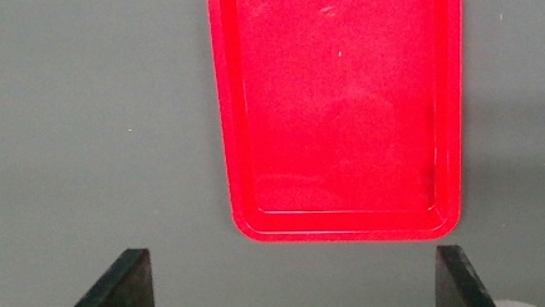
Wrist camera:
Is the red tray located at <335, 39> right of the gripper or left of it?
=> right
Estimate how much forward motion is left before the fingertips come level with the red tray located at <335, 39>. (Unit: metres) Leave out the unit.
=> 0.39
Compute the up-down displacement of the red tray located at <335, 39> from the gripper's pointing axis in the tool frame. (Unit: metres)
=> 0.09 up
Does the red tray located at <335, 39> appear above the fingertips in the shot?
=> yes
